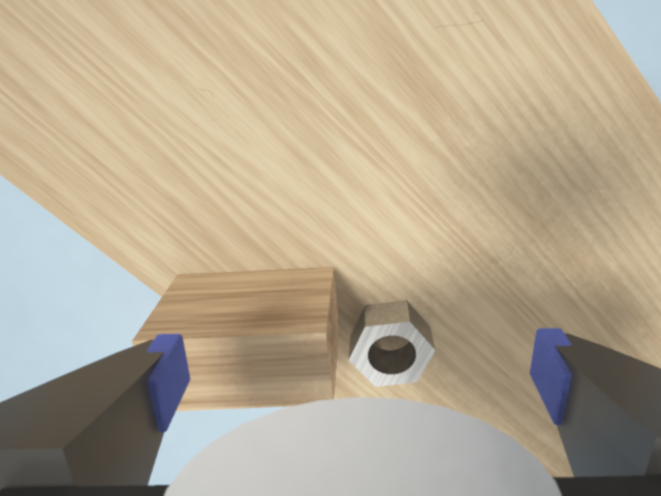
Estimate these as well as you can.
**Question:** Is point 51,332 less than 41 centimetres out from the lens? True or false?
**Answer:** true

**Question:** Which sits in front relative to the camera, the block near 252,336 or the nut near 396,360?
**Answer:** the block

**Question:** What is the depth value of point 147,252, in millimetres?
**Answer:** 218 millimetres

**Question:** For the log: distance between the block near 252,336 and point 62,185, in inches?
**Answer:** 4.0 inches

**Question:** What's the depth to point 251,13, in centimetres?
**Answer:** 17.5 centimetres

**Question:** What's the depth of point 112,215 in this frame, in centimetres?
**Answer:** 21.2 centimetres

